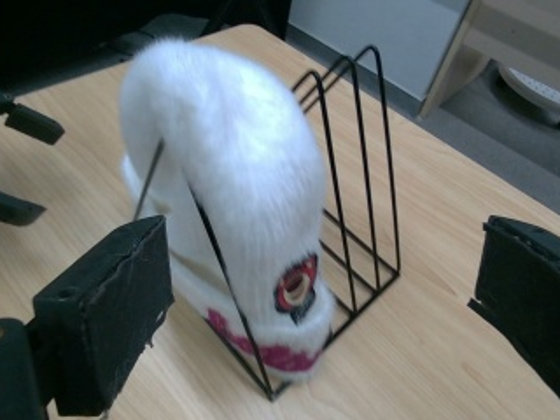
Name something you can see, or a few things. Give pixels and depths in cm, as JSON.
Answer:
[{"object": "hat", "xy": [228, 167], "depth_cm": 15.9}]

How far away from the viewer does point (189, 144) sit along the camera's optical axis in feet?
0.509

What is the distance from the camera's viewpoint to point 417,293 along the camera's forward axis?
13.32 inches

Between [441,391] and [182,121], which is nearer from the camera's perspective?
[182,121]

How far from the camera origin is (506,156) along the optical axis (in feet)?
4.650

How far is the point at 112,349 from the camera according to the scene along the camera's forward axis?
0.069 metres

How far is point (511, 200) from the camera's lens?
42.6 cm

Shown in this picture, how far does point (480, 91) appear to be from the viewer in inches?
66.13

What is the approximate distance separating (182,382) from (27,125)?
0.832 feet

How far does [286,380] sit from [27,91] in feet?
5.201

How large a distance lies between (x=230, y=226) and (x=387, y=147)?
0.531ft

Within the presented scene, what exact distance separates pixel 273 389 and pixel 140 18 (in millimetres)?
1651

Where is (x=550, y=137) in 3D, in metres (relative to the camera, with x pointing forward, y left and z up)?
(1.521, -1.113, 0.299)

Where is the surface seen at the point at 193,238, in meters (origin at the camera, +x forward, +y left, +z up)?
(0.239, 0.054, -0.018)

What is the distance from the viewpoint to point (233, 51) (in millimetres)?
559

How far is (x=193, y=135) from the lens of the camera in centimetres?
15.4

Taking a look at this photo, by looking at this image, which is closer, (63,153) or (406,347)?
(406,347)

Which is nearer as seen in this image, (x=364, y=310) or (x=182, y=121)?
(x=182, y=121)
